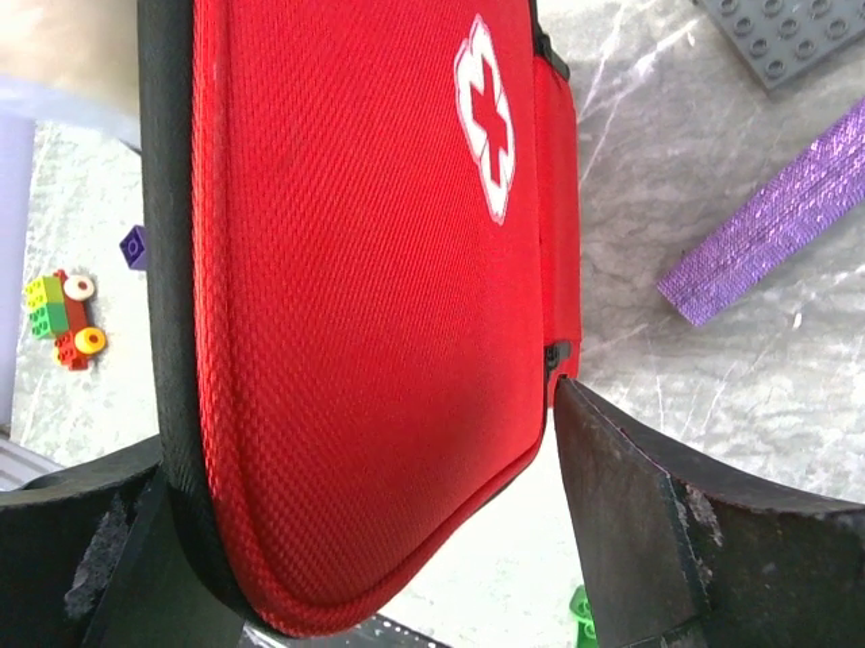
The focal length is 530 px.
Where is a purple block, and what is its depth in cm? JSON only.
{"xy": [133, 246], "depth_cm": 51.7}
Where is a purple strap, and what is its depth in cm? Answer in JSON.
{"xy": [821, 185], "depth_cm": 27.3}
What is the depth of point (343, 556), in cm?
10.2
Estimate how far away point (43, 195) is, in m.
0.66
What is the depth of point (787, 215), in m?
0.28
